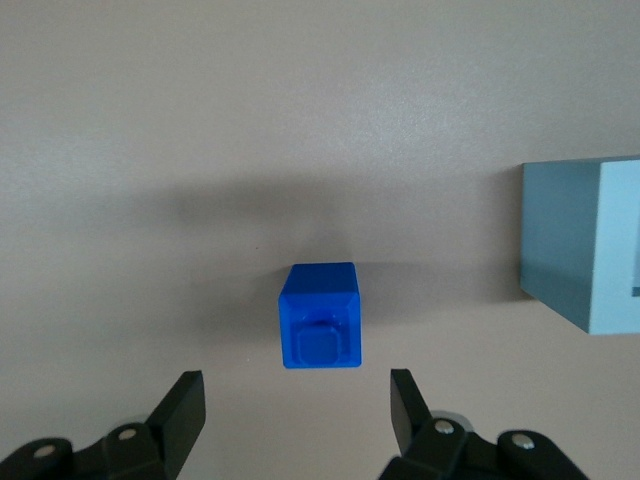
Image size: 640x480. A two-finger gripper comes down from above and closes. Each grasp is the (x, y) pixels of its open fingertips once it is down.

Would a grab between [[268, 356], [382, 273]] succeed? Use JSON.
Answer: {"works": true}

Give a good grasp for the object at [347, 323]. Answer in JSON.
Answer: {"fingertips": [[267, 315], [376, 314]]}

